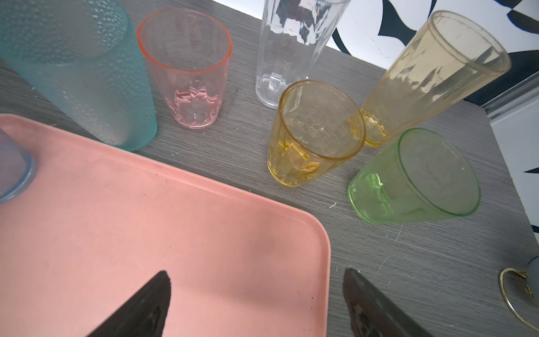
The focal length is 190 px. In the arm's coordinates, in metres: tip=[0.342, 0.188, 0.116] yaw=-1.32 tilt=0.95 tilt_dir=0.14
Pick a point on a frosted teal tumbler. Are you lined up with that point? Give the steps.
Frosted teal tumbler: pixel (70, 46)
Where the gripper would land if it went straight down: (240, 275)
Offset right in the image ≈ -0.156 m
Offset up in the image ≈ 0.164 m
Image right, in the arm's axes = (cos(yaw), sin(yaw)) = (cos(-1.32), sin(-1.32)) = (0.248, -0.969)
Image up, in the arm's axes = (-sin(yaw), cos(yaw)) = (0.969, 0.248)
Move = offset right * image right + offset up * image up = -0.156 * (0.248, -0.969) + 0.164 * (0.969, 0.248) = (0.120, 0.192) m
Target = tip + move = (0.342, 0.188) + (0.120, 0.192) = (0.462, 0.380) m
Distance to move = sqrt(0.120^2 + 0.192^2) = 0.226 m
Lined up (within 0.02 m)? 0.226 >= 0.02, so no
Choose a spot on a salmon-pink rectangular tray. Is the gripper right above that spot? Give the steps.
Salmon-pink rectangular tray: pixel (113, 216)
Where the gripper would land if it went straight down: (240, 275)
Offset right in the image ≈ -0.126 m
Offset up in the image ≈ 0.049 m
Image right, in the arm's axes = (cos(yaw), sin(yaw)) = (cos(-1.32), sin(-1.32)) = (0.248, -0.969)
Image up, in the arm's axes = (-sin(yaw), cos(yaw)) = (0.969, 0.248)
Move = offset right * image right + offset up * image up = -0.126 * (0.248, -0.969) + 0.049 * (0.969, 0.248) = (0.016, 0.134) m
Target = tip + move = (0.342, 0.188) + (0.016, 0.134) = (0.358, 0.322) m
Distance to move = sqrt(0.016^2 + 0.134^2) = 0.135 m
Lined up (within 0.02 m)? 0.135 >= 0.02, so no
